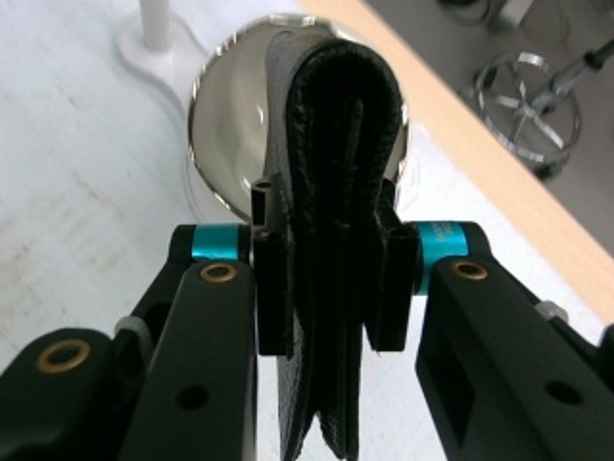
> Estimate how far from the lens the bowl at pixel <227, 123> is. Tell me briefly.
I'd say 10.0 in.
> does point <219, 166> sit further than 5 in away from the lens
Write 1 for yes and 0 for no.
1
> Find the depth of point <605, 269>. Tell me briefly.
Close to 15.9 in.
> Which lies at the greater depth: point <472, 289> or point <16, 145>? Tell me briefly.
I'd go with point <16, 145>.
